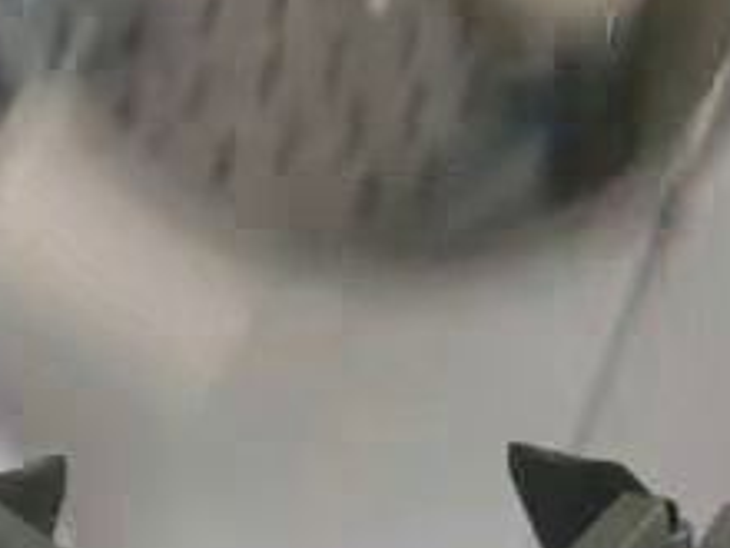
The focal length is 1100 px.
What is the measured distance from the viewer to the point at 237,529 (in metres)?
0.511

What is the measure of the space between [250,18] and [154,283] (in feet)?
0.332

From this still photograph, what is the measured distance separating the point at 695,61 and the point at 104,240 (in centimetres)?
18.6

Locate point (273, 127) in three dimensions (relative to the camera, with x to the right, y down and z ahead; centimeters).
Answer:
(-2.9, -4.5, 33.9)

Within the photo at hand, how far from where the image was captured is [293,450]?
0.522 metres

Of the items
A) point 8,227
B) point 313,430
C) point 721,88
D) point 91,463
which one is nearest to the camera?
point 8,227

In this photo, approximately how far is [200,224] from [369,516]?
0.989 ft

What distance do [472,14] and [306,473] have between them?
0.804ft

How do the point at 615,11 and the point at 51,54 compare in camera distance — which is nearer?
the point at 51,54

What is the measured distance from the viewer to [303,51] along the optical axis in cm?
34.4

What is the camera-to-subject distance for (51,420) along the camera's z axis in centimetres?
46.2

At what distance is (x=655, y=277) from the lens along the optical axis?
62.2cm

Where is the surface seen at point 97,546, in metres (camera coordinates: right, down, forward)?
(-0.117, 0.118, 0.477)

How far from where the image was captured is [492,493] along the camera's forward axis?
0.583 metres

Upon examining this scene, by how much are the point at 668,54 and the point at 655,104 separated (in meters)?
0.021

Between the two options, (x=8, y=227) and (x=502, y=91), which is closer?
(x=8, y=227)

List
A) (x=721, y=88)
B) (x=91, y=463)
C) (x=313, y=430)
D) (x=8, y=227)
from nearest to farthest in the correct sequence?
(x=8, y=227) < (x=721, y=88) < (x=91, y=463) < (x=313, y=430)

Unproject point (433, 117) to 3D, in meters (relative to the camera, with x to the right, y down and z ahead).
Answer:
(0.021, -0.051, 0.364)

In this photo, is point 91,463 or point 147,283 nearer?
point 147,283

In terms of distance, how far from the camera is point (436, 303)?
55.9 centimetres

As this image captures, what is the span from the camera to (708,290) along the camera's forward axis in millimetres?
619

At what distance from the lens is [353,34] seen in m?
0.353

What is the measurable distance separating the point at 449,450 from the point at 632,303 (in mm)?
136
